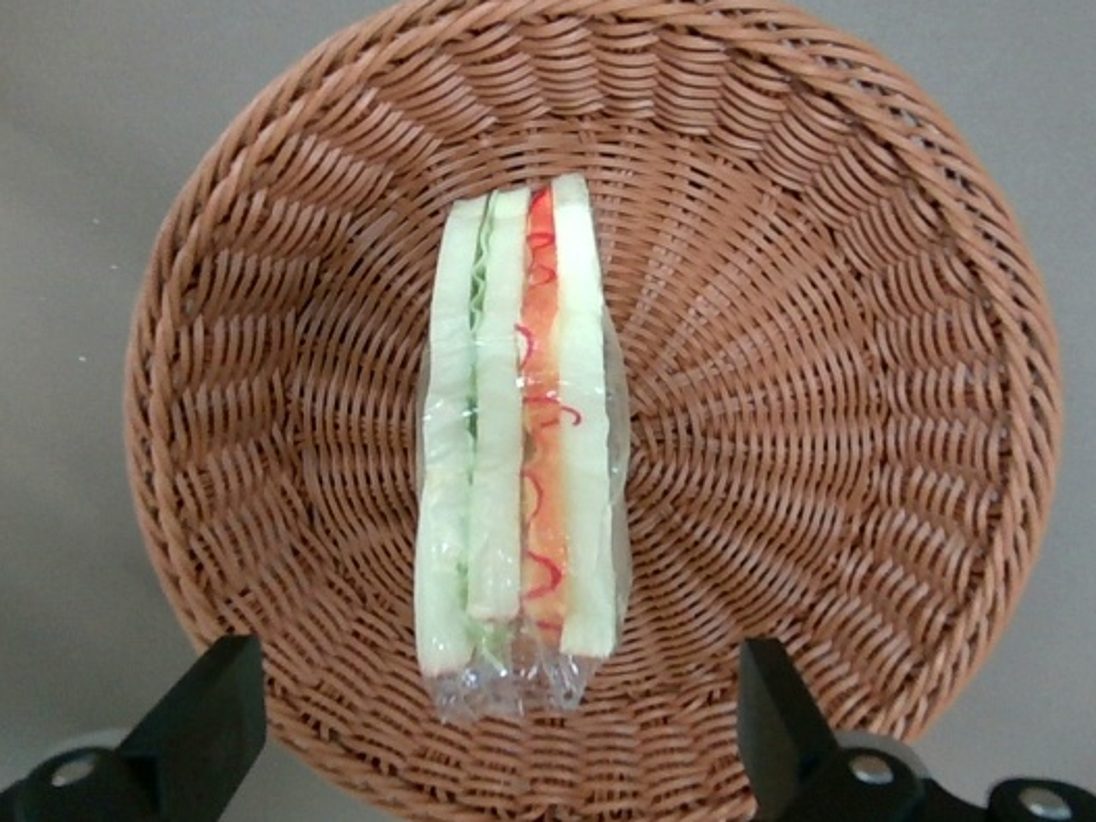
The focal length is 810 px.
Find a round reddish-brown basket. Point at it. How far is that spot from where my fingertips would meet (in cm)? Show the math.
Where the fingertips would meet: at (507, 650), depth ≈ 16.3 cm
Round reddish-brown basket: at (826, 302), depth ≈ 28.1 cm
Ahead = object depth - fingertip depth = 28.1 - 16.3 = 11.8 cm
Right of the fingertips ≈ 10.2 cm
Down from the fingertips ≈ -8.3 cm
Total distance = sqrt(ahead^2 + right^2 + down^2) = sqrt(11.8^2 + 10.2^2 + (-8.3)^2) = 17.7 cm
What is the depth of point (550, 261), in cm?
23.7
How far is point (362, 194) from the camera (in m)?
0.272
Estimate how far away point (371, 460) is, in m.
0.298
